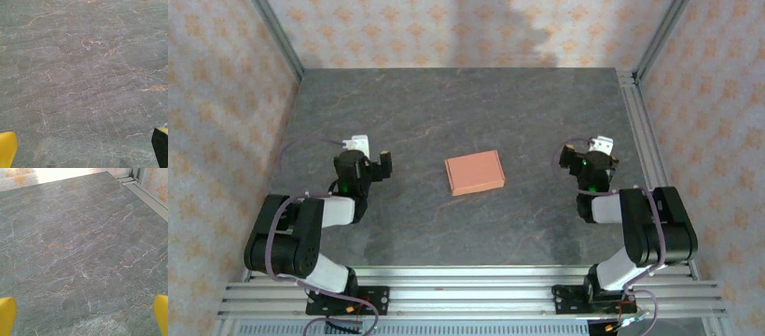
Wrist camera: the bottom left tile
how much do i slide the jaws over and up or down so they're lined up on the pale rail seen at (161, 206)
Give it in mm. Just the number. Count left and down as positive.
[-171, -29]
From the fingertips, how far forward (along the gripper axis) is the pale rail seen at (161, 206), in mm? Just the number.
245
